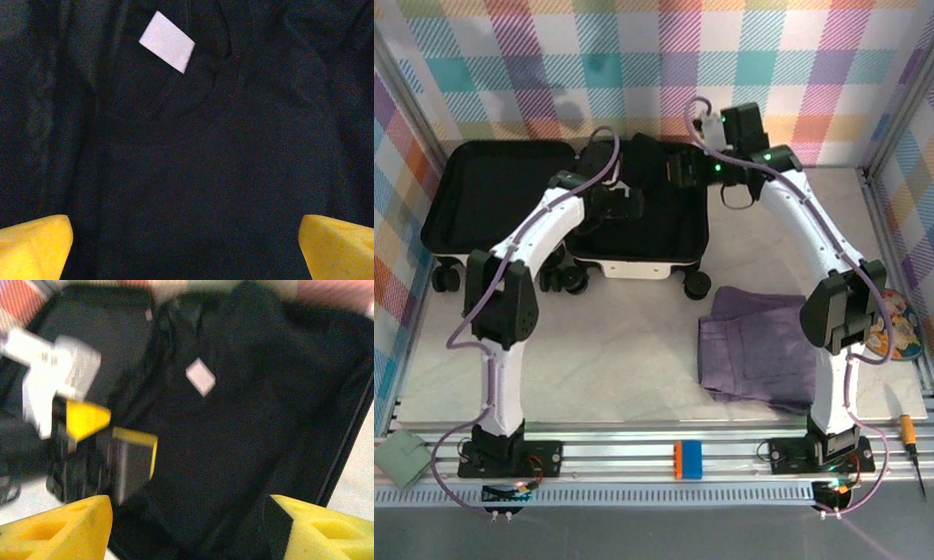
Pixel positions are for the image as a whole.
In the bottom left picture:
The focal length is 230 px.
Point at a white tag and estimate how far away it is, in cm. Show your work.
Location: (200, 376)
Edge pixels: (192, 384), (209, 370)
Span in the image = sqrt((209 - 192)^2 + (384 - 370)^2) = 22 px
Physical span: about 3.6 cm
Distance = focal length * physical span / span in the image = 230 * 3.6 / 22 = 37.6 cm
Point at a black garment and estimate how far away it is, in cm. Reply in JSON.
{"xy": [245, 443], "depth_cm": 32.3}
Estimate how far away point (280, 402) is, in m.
0.32
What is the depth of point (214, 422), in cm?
35.4
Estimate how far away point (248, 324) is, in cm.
31.3
